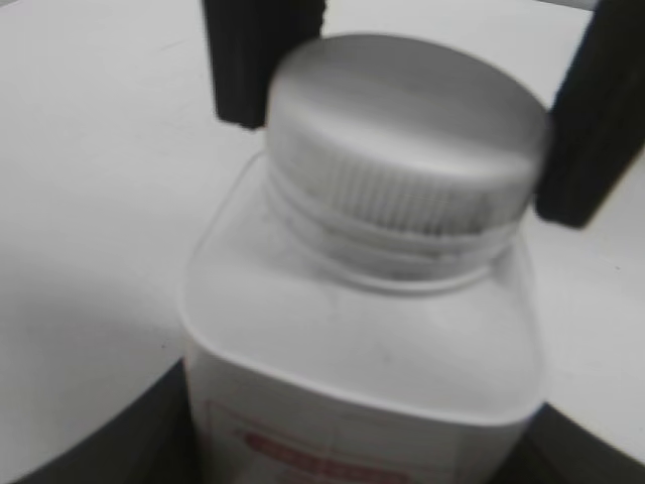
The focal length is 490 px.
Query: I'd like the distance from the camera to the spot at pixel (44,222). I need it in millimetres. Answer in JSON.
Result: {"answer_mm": 174}
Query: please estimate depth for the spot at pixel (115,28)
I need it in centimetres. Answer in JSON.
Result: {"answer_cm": 28.6}
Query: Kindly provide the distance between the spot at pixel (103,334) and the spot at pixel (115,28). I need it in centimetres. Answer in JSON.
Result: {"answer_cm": 21.0}
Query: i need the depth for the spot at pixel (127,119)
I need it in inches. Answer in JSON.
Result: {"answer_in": 8.8}
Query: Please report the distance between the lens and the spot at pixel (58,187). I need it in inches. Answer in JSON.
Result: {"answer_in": 7.4}
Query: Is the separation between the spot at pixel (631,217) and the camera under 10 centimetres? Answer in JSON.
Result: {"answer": false}
